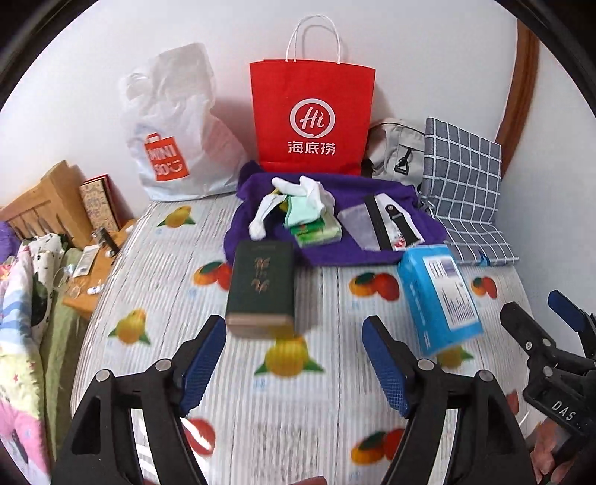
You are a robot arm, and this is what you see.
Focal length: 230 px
* **the point at [281, 351] to the point at [181, 335] straight line (inches):** 5.7
* **the point at [453, 117] z-depth (inches):** 16.7
* **estimated depth of the point at [181, 335] (inches):** 11.2
* **the point at [281, 351] depth from viewpoint (inches):** 11.0
* **the point at [239, 422] camera range (inches):** 8.6
* **foreground pick, the point at [199, 421] vs the point at [410, 220]:** point at [199, 421]
* **the point at [454, 178] z distance from camera (inches):** 14.9
